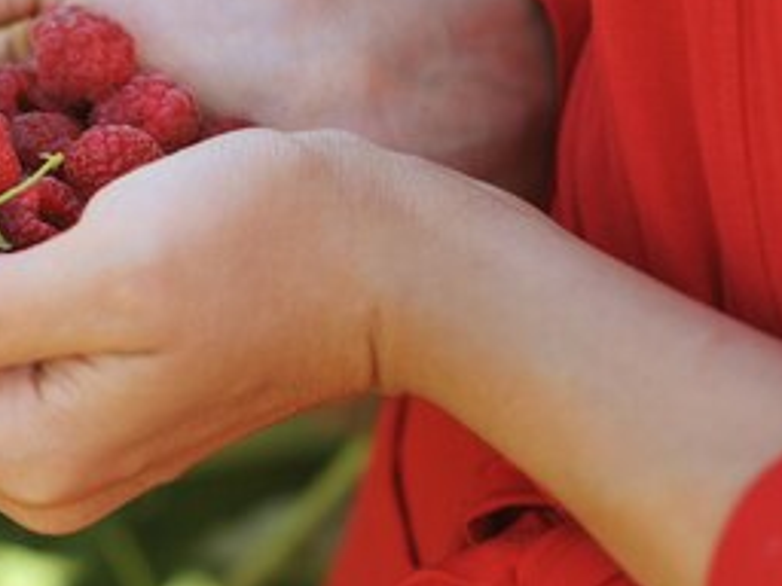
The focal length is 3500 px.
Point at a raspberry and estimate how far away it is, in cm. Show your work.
Pixel: (154, 111)
Endpoints: (105, 99), (197, 120)
Size in pixels = √((197 - 105)² + (120 - 99)²) = 94 px
Physical size ≈ 2.1 cm
Depth = focal length × physical size / size in pixels = 3500 × 2.1 / 94 = 78.2 cm
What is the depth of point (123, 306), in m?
0.686
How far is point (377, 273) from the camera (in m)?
0.694
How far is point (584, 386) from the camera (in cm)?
66.5
